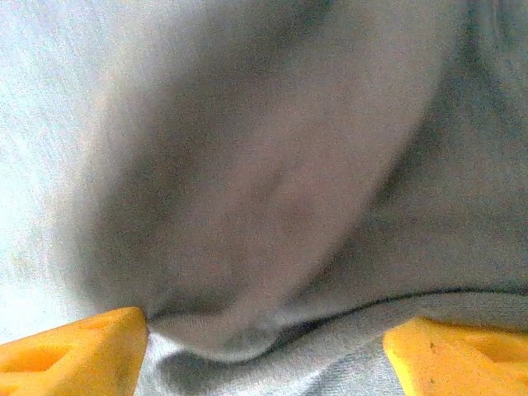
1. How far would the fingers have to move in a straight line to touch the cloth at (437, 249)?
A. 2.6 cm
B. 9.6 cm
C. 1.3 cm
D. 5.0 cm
D
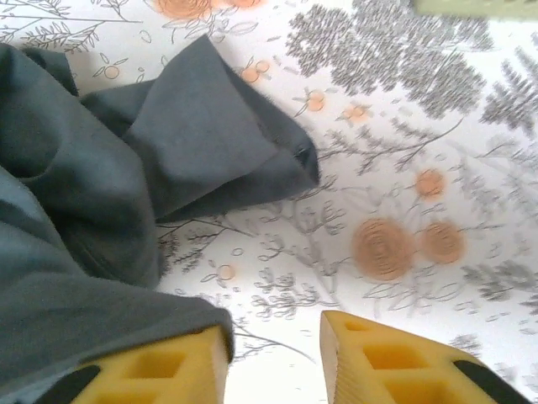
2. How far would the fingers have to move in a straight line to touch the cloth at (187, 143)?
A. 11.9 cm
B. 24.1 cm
A
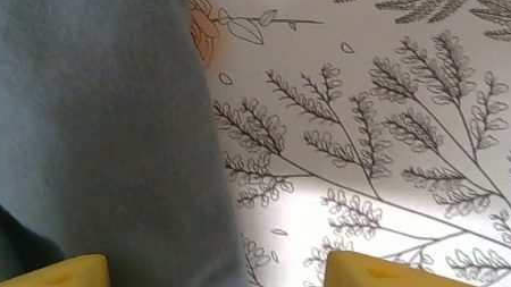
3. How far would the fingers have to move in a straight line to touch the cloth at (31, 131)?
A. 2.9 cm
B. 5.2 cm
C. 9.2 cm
B
